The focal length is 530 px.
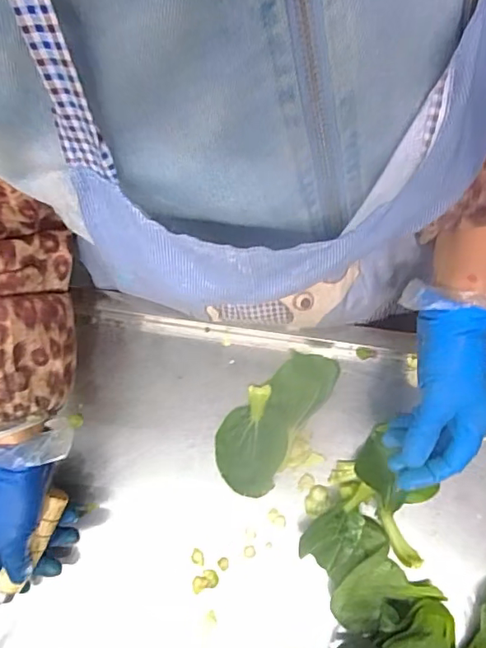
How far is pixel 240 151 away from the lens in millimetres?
236

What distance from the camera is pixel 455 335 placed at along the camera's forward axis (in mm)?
340

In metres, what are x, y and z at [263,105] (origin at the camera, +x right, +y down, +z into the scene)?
(0.009, -0.089, 0.222)

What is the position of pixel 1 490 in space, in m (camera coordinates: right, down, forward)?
(-0.175, 0.122, 0.377)

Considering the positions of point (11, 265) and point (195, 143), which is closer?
point (195, 143)

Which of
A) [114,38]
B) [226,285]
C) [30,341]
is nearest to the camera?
[114,38]

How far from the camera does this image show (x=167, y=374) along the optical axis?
1.625ft

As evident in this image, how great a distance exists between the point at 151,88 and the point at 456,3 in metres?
0.122

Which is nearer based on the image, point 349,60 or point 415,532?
point 349,60

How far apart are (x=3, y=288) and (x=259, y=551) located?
297 mm

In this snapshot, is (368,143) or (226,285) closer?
(368,143)

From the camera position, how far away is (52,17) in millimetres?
182

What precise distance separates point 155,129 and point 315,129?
68 mm

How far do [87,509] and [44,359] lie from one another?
16.0cm

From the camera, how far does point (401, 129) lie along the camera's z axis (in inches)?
8.92

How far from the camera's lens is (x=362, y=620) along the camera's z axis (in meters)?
0.424

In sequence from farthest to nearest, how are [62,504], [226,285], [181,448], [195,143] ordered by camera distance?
[181,448]
[62,504]
[226,285]
[195,143]

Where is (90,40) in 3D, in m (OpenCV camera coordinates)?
(-0.055, -0.101, 0.198)

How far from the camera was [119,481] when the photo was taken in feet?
1.560

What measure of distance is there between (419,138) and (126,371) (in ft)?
1.162

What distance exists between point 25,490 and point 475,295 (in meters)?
0.346

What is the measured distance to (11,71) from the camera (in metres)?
0.208

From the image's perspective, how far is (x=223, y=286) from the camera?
274mm
